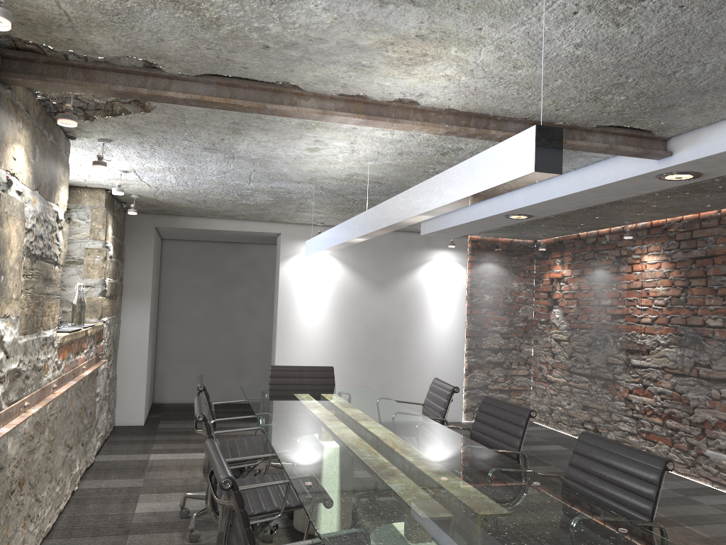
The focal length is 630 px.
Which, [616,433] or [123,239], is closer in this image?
[616,433]

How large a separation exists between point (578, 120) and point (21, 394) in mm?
2709

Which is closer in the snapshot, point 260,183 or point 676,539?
point 676,539

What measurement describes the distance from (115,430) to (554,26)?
559cm

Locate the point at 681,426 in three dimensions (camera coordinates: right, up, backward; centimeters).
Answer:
(204, -98, -402)

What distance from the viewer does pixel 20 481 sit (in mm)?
2771

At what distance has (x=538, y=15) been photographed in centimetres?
181

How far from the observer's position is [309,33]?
6.52 feet

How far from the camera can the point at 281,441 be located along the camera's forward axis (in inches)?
105

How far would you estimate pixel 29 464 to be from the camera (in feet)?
9.56

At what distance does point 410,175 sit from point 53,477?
274 cm

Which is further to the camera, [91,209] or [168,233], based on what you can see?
[168,233]

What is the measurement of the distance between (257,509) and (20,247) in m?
1.46

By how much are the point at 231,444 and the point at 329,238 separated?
4.50 ft

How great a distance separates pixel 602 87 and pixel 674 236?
7.18ft

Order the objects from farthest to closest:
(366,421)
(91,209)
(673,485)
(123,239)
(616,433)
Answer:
1. (123,239)
2. (91,209)
3. (616,433)
4. (673,485)
5. (366,421)

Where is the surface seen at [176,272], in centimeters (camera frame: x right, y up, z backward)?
(-230, 0, -778)

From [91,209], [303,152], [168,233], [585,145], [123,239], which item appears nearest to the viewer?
[585,145]

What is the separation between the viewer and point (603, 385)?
479cm

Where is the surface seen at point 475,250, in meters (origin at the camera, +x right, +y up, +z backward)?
(1.27, 0.24, -7.12)

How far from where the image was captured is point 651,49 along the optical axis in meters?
2.01

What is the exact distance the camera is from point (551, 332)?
553 centimetres

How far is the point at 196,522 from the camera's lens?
338 centimetres
